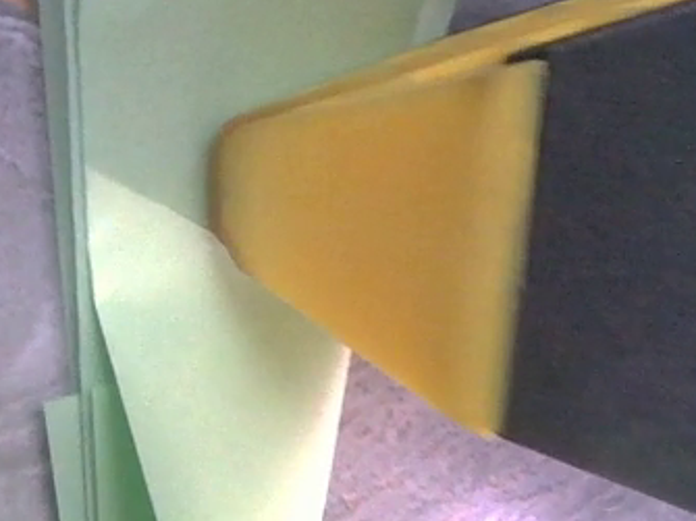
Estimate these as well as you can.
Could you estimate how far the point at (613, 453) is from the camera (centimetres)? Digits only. 8
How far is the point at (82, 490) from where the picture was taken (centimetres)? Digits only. 9
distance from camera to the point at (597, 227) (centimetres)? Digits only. 7
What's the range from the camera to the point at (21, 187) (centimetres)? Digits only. 9
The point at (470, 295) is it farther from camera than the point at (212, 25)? no
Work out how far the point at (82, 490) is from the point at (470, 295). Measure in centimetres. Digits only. 5
